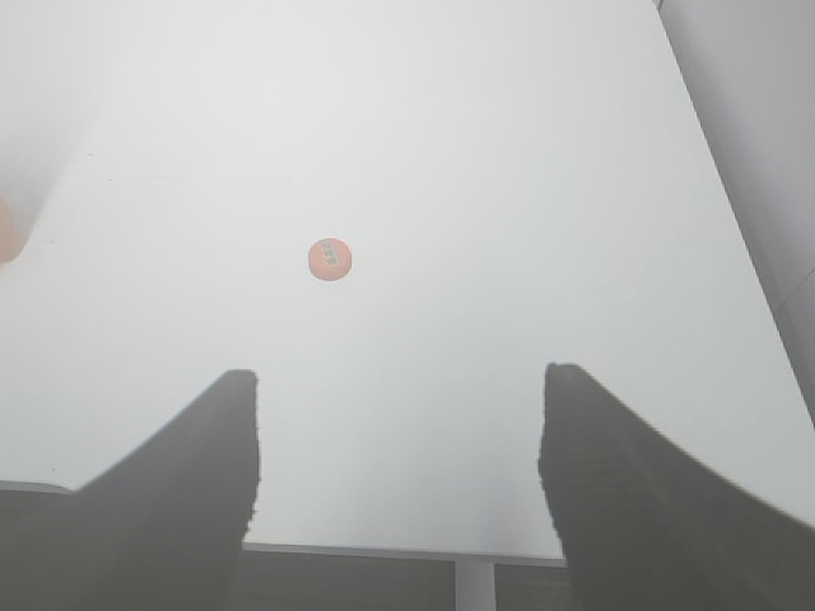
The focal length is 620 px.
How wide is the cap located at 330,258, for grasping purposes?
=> 1.1 in
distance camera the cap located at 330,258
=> 16.5 in
